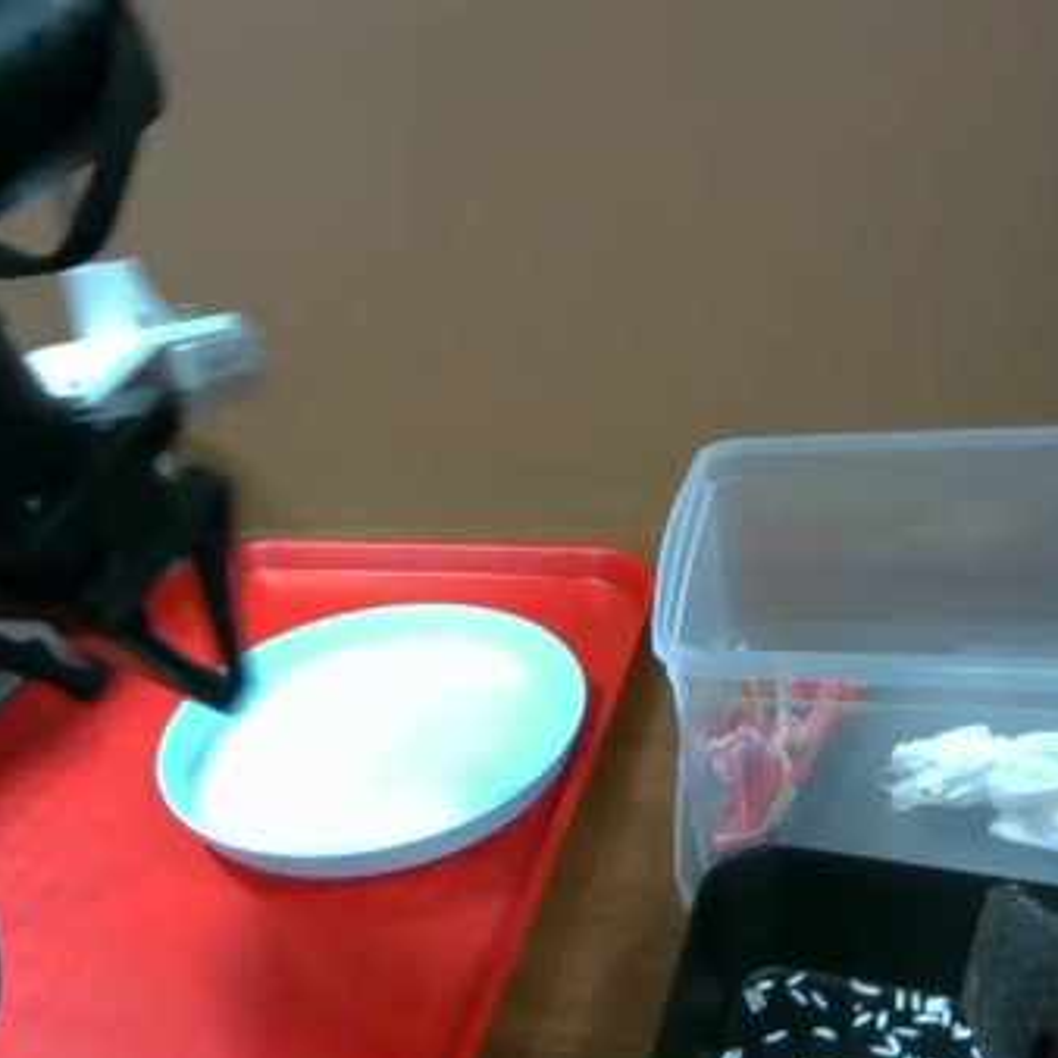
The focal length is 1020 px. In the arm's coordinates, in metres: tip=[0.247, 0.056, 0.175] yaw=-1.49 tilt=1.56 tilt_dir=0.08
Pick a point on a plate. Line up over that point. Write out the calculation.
Plate: at (389, 746)
Where the gripper would land: below the image
Offset right in the image ≈ -0.067 m
Offset up in the image ≈ 0.297 m
Image right, in the arm's axes = (cos(yaw), sin(yaw)) = (cos(-1.49), sin(-1.49)) = (0.081, -0.997)
Image up, in the arm's axes = (-sin(yaw), cos(yaw)) = (0.997, 0.081)
Move = offset right × image right + offset up × image up = -0.067 × (0.081, -0.997) + 0.297 × (0.997, 0.081) = (0.291, 0.091) m
Goal = tip + move = (0.247, 0.056) + (0.291, 0.091) = (0.538, 0.147) m
Distance to move = √(0.291² + 0.091²) = 0.305 m
Lined up before the move (within 0.02 m)? 0.305 ≥ 0.02, so no
